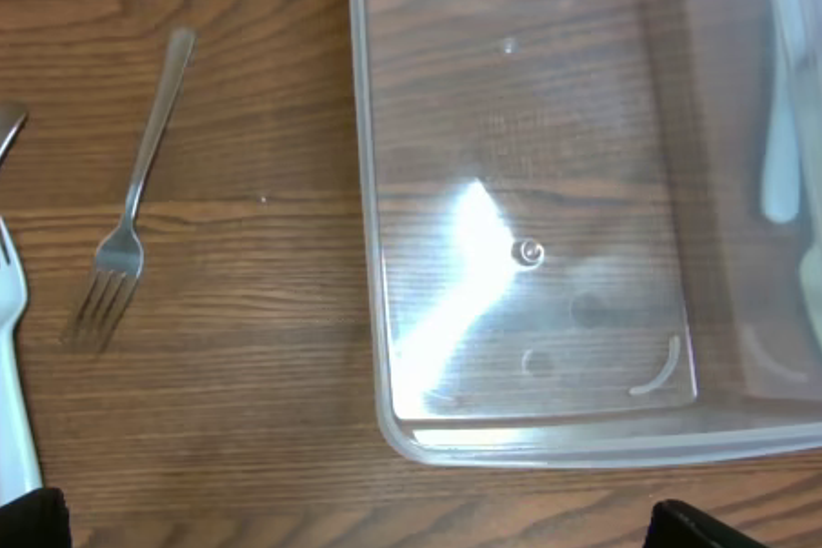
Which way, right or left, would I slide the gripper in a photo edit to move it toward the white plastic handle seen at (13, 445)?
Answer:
left
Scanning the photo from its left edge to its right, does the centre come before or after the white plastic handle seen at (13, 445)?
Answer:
after
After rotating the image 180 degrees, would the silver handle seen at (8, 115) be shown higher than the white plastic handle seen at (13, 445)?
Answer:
no
